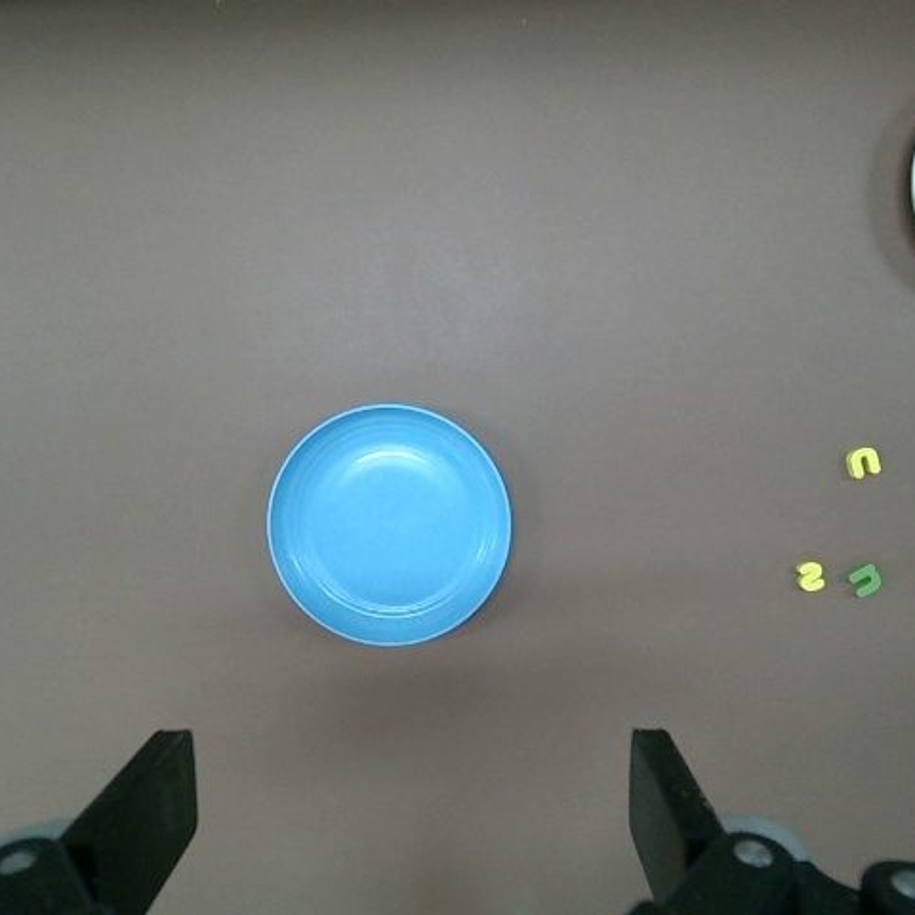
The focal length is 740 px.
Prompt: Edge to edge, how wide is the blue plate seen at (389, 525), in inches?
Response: about 7.8 in

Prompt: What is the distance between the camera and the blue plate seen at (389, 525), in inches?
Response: about 24.3 in

